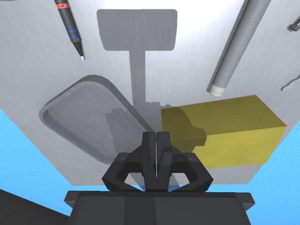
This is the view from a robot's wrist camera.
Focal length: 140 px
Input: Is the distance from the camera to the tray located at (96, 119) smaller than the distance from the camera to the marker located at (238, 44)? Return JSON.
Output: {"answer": false}
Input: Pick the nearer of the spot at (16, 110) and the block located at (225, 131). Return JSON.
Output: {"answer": "block located at (225, 131)"}
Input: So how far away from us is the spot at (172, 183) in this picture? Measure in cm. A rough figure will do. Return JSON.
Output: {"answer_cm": 31}
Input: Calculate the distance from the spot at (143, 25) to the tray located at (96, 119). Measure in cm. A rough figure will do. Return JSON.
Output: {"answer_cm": 13}
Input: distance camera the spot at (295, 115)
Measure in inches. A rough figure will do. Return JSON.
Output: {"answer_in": 7}
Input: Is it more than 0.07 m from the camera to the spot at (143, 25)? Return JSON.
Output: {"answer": true}
